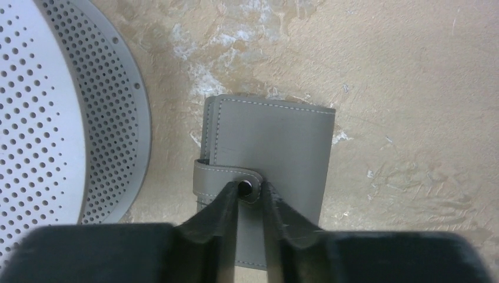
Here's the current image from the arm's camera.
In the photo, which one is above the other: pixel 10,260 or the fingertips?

The fingertips

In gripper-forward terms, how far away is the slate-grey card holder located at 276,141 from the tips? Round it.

About 2 cm

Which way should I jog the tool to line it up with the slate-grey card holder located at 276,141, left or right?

Right

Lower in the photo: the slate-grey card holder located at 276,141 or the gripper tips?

The gripper tips

